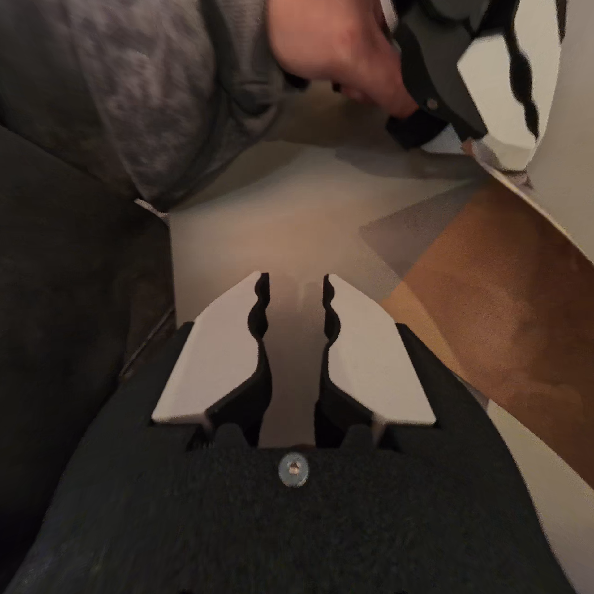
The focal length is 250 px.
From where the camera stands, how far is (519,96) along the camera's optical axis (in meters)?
0.140

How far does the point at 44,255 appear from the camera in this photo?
0.698 ft

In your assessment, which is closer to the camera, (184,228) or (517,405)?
(517,405)

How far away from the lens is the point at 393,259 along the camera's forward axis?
0.187 metres

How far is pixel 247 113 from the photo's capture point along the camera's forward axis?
0.206 metres

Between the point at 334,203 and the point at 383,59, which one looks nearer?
the point at 383,59

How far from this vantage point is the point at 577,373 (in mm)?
146

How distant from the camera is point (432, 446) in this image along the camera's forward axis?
5.7 cm

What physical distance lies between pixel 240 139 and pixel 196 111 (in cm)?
5.5

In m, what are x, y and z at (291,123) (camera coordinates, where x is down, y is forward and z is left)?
(-0.162, 0.232, 0.005)

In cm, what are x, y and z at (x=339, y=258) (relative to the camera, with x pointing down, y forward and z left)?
(-3.1, 19.9, -3.4)

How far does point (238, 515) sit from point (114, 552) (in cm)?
1.9

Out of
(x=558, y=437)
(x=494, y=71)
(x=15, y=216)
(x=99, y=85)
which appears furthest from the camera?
(x=15, y=216)

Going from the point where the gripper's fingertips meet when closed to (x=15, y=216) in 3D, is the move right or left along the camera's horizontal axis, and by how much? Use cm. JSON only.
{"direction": "left", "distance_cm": 22.6}

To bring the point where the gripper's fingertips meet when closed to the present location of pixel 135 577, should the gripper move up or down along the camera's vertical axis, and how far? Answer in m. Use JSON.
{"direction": "down", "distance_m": 0.052}

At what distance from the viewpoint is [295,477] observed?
0.052 meters

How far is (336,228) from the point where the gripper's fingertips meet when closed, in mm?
83

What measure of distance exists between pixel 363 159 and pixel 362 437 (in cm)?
21.2

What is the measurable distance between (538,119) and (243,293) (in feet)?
0.639

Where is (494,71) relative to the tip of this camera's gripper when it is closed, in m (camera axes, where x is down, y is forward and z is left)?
(-0.101, -0.019, -0.099)

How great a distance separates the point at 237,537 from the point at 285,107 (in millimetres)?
295

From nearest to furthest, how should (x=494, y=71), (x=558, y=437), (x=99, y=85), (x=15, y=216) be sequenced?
(x=494, y=71) < (x=558, y=437) < (x=99, y=85) < (x=15, y=216)

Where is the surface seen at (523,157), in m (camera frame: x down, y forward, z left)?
(-0.087, 0.155, -0.140)

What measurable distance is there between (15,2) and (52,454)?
0.338 meters

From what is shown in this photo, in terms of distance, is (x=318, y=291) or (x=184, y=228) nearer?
(x=318, y=291)

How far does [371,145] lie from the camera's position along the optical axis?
0.206 metres

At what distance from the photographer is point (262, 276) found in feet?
0.394
